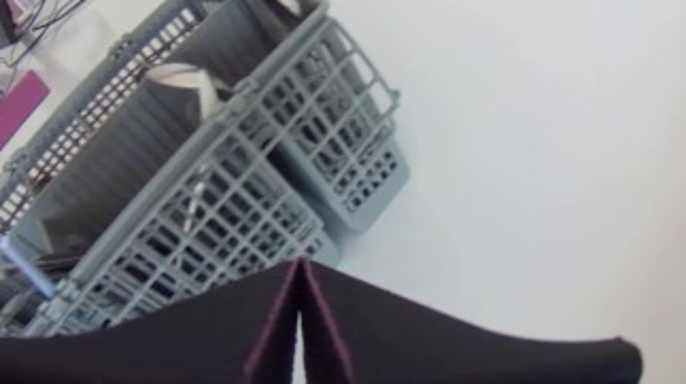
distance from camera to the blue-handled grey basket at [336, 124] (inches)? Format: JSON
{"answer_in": 8.8}

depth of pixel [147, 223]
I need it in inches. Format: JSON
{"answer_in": 6.6}

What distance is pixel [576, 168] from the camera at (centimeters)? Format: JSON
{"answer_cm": 22.8}

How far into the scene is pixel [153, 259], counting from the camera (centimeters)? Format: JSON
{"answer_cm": 17.5}

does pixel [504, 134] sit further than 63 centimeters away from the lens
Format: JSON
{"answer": false}

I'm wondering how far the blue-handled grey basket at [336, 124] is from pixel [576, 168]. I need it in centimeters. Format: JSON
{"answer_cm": 12.5}

